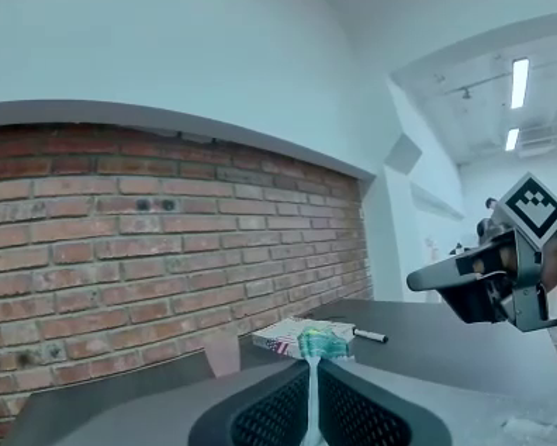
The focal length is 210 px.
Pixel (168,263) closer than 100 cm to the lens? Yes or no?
Yes.
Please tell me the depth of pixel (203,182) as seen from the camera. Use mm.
716 mm.
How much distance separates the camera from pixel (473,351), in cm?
29.4 cm.
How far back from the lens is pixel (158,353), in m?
0.511 m.
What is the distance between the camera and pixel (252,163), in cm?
84.9 cm.
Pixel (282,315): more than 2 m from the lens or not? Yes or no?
No.
